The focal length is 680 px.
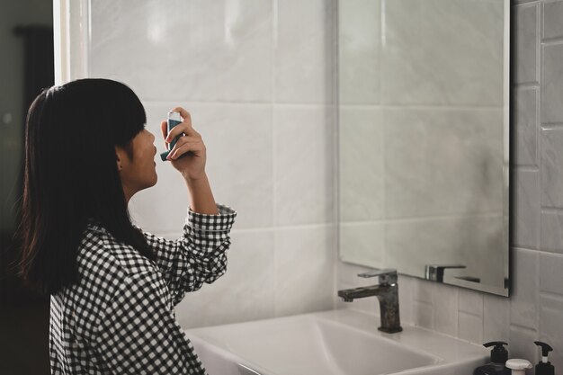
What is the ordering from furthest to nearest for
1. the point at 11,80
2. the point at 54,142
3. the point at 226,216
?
the point at 11,80, the point at 226,216, the point at 54,142

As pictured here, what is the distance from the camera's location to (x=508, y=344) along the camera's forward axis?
1387mm

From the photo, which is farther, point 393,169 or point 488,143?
point 393,169

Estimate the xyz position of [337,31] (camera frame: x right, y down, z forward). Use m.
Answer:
(0.15, -0.43, 1.87)

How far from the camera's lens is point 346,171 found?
186 cm

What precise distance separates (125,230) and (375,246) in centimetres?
87

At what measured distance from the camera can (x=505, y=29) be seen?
4.45 ft

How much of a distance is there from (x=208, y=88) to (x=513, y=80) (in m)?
0.73

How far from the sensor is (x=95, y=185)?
1.04m

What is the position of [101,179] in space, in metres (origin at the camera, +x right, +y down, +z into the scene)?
(-0.27, -0.01, 1.04)

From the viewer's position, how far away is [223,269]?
4.42ft

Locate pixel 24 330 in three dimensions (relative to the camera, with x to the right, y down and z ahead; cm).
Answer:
(-60, 33, 159)

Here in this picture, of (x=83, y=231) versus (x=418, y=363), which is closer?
(x=83, y=231)

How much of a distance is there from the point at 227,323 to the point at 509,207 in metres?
0.77

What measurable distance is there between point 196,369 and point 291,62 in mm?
991

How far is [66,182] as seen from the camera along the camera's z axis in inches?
40.3

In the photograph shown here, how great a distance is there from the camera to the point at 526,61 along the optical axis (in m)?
1.33

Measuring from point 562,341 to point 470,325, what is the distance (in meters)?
0.24

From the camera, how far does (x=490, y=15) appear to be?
1395mm

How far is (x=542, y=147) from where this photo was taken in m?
1.30

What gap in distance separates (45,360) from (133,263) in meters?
0.75

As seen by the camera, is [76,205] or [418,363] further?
[418,363]

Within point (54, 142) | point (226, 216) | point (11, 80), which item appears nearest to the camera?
point (54, 142)
